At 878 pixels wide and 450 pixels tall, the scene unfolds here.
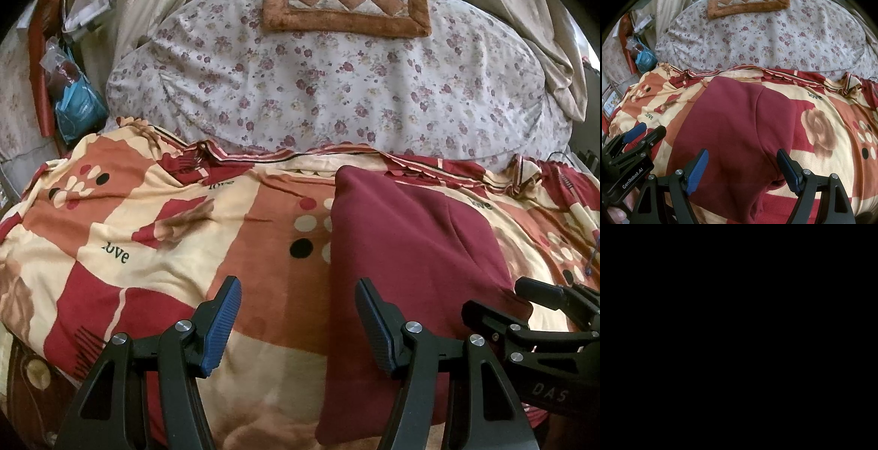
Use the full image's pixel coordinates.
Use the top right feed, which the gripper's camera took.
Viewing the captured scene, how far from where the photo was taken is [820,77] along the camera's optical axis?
1.018 ft

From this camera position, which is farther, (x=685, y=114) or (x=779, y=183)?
(x=685, y=114)

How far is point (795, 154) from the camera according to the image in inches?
6.70

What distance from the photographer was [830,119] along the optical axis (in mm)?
210

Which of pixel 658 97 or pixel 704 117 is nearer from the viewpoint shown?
pixel 704 117

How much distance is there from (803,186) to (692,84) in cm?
51.8

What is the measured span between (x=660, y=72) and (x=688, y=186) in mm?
674

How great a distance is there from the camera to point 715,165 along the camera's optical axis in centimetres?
13.3

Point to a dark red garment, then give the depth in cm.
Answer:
[732, 130], 15.7 cm

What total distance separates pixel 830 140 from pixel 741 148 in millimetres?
200

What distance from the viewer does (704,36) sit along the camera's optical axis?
401mm

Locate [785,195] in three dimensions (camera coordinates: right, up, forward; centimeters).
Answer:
(7.3, -12.1, 13.4)

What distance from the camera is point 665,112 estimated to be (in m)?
0.306

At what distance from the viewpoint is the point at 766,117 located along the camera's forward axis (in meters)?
0.165

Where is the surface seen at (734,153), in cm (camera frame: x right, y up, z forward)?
(-0.9, -4.1, 13.7)

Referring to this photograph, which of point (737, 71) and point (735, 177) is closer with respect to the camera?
point (735, 177)

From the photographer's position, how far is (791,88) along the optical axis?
0.323m

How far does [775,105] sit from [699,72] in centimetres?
46.5
